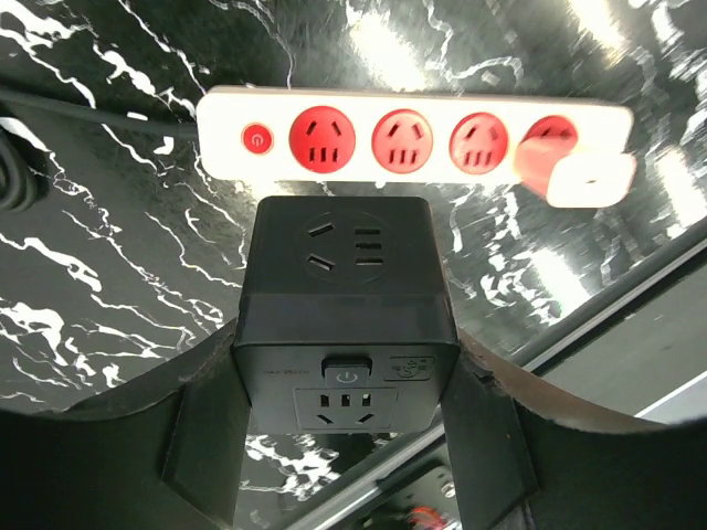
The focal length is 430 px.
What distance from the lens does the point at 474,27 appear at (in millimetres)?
245

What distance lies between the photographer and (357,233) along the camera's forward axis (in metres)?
0.132

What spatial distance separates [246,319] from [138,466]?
0.052 m

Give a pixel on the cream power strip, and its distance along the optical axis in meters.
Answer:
(414, 138), 0.240 meters

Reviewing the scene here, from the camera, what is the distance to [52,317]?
0.977 ft

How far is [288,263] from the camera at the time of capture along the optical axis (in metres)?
0.123

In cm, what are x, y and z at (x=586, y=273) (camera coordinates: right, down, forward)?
(18.4, 0.3, 34.0)

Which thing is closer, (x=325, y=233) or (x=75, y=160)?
(x=325, y=233)

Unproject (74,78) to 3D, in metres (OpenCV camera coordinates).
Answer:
(-0.153, -0.104, 0.232)

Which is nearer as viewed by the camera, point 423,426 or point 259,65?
point 423,426

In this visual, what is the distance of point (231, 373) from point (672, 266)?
1.252ft

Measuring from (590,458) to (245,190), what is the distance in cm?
25.2

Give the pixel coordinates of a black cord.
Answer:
[77, 110]

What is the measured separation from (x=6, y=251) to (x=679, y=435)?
1.127 feet

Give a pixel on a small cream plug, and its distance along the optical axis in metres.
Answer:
(574, 177), 0.218 metres

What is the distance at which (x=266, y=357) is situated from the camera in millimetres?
111

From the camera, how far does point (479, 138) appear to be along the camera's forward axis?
0.245 meters

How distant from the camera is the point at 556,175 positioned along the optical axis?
21.6 cm

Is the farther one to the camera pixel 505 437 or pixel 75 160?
pixel 75 160

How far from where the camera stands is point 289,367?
0.115 m
